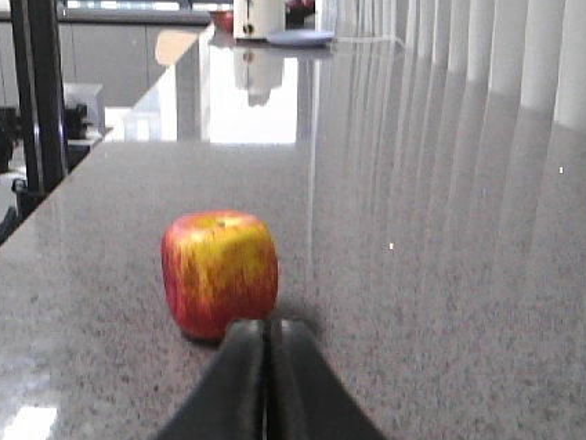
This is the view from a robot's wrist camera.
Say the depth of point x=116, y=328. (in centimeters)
38.1 centimeters.
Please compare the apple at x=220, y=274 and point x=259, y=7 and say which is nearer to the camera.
The apple at x=220, y=274.
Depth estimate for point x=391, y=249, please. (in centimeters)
49.8 centimeters.
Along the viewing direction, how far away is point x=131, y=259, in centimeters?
47.5 centimeters.
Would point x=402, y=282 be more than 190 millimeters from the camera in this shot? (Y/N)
Y.
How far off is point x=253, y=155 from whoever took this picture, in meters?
0.764 meters.
